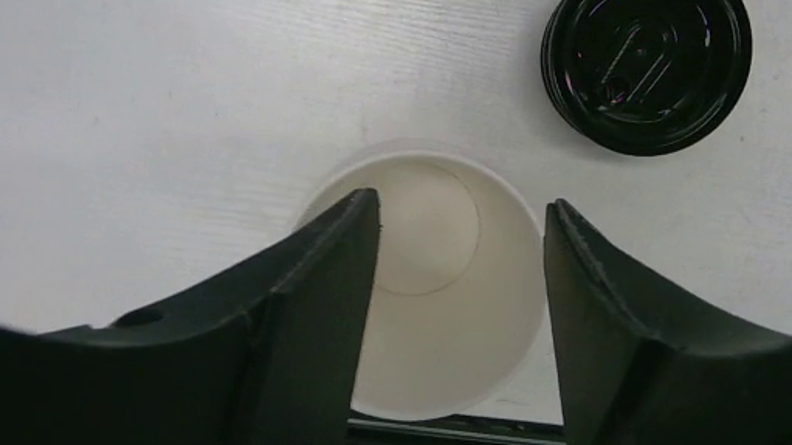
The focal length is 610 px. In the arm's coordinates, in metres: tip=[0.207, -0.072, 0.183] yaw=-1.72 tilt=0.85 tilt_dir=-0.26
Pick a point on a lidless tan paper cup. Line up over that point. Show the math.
Lidless tan paper cup: at (419, 366)
Where the gripper would land: (435, 157)
Gap right in the picture ≈ -0.009 m
Gap up in the picture ≈ -0.071 m
Picture right, in the arm's axes = (cos(yaw), sin(yaw)) = (cos(-1.72), sin(-1.72)) = (-0.149, -0.989)
Picture up, in the arm's axes = (-sin(yaw), cos(yaw)) = (0.989, -0.149)
Move = gap right × picture right + gap up × picture up = -0.009 × (-0.149, -0.989) + (-0.071) × (0.989, -0.149) = (-0.069, 0.019) m
New position = tip + move = (0.207, -0.072) + (-0.069, 0.019) = (0.138, -0.053) m
Distance to move = √((-0.069)² + 0.019²) = 0.072 m
Lined up before moving (within 0.02 m)? 0.072 ≥ 0.02, so no
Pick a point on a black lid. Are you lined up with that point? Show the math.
Black lid: at (647, 44)
Where the gripper would land: (435, 157)
Gap right in the picture ≈ 0.096 m
Gap up in the picture ≈ 0.056 m
Picture right, in the arm's axes = (cos(yaw), sin(yaw)) = (cos(-1.72), sin(-1.72)) = (-0.149, -0.989)
Picture up, in the arm's axes = (-sin(yaw), cos(yaw)) = (0.989, -0.149)
Move = gap right × picture right + gap up × picture up = 0.096 × (-0.149, -0.989) + 0.056 × (0.989, -0.149) = (0.041, -0.103) m
New position = tip + move = (0.207, -0.072) + (0.041, -0.103) = (0.248, -0.175) m
Distance to move = √(0.041² + (-0.103)²) = 0.111 m
Lined up (within 0.02 m)? 0.111 ≥ 0.02, so no
